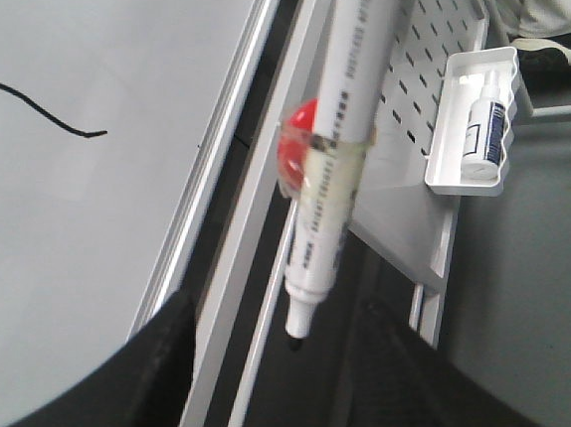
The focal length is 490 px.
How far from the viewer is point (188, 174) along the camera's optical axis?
299mm

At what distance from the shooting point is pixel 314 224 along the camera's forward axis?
0.129m

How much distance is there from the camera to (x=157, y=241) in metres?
0.282

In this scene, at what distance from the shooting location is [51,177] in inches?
9.11

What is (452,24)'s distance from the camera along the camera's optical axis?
679 mm

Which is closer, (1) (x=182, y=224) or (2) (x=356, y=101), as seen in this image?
(2) (x=356, y=101)

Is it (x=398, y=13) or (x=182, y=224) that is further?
(x=182, y=224)

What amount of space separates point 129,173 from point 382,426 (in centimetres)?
20.9

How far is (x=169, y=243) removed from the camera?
0.288 metres

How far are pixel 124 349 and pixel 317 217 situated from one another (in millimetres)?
60

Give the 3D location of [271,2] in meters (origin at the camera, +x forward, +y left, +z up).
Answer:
(0.350, 0.010, 0.154)

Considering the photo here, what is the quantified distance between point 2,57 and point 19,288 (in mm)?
103

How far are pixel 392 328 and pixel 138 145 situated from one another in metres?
0.210

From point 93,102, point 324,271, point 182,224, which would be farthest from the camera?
point 182,224

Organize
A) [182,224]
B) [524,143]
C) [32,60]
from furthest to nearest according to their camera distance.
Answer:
[524,143] > [182,224] > [32,60]

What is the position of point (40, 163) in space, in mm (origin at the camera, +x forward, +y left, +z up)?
(227, 114, 23)

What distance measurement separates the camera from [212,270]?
0.320m

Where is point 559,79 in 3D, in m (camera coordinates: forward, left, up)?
(1.069, -0.592, 0.290)

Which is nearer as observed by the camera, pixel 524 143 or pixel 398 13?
pixel 398 13

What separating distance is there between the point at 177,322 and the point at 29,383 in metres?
0.172

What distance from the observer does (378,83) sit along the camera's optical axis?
0.113 meters

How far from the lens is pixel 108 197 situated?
25.6cm

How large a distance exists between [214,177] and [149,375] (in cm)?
23.5
